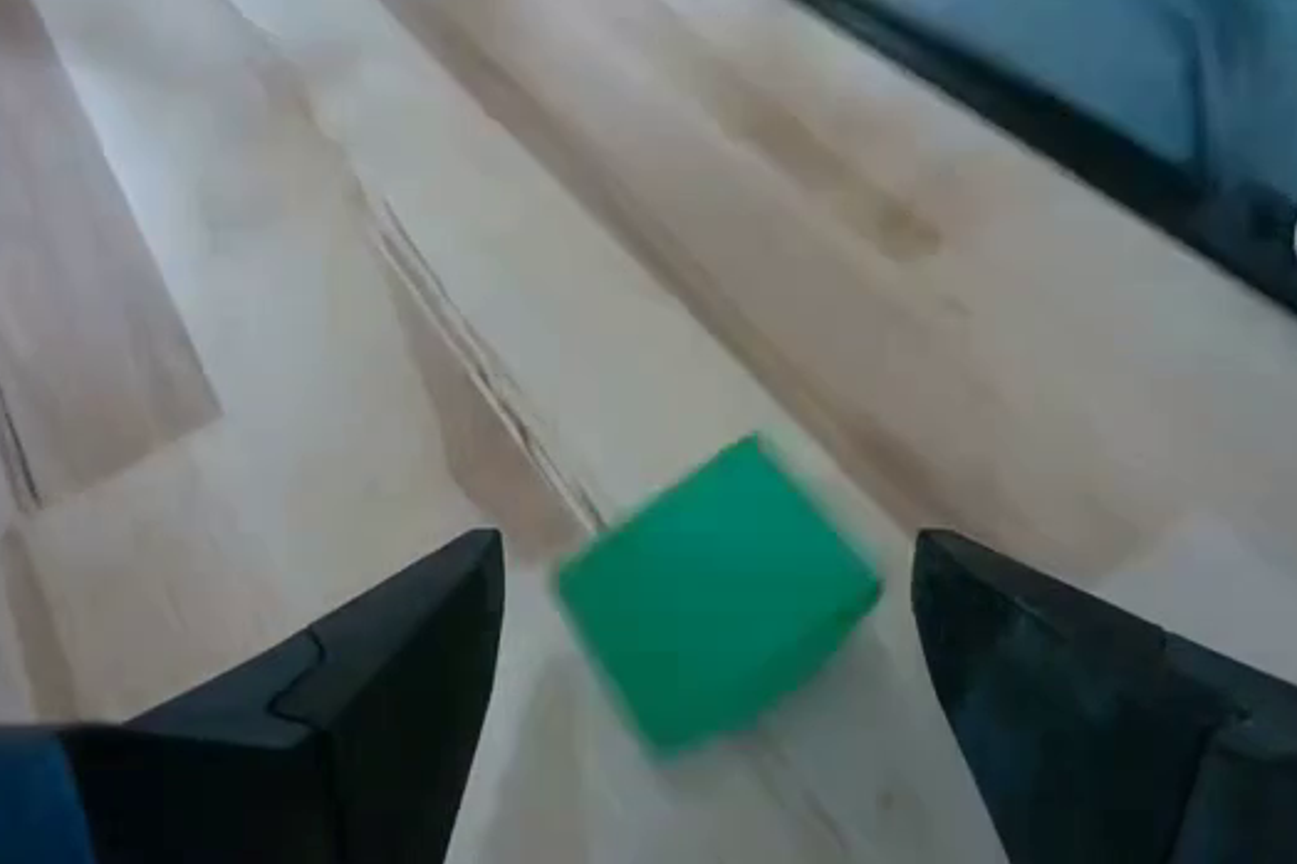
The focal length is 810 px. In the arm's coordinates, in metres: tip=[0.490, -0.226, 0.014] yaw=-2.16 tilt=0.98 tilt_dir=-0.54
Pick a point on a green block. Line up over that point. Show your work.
Green block: at (714, 592)
Where the gripper would land: (718, 570)
Error right in the image ≈ -0.001 m
Error up in the image ≈ -0.003 m
Image right, in the arm's axes = (cos(yaw), sin(yaw)) = (cos(-2.16), sin(-2.16)) = (-0.556, -0.831)
Image up, in the arm's axes = (-sin(yaw), cos(yaw)) = (0.831, -0.556)
Move = error right · image right + error up · image up = -0.001 · (-0.556, -0.831) + (-0.003) · (0.831, -0.556) = (-0.002, 0.002) m
New position = tip + move = (0.490, -0.226) + (-0.002, 0.002) = (0.488, -0.224) m
Distance to move = √((-0.002)² + 0.002²) = 0.003 m
Lined up before the move (within 0.02 m)? 0.003 < 0.02, so yes
